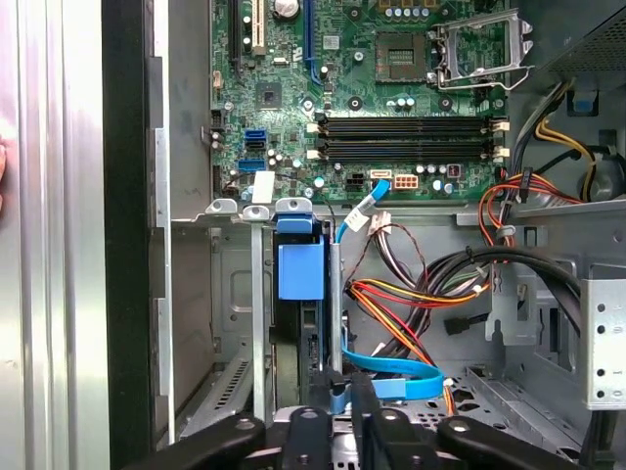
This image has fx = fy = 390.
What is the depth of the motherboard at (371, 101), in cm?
32.3
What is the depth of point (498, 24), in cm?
30.8
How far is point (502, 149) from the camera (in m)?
0.30
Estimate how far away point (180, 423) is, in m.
0.21
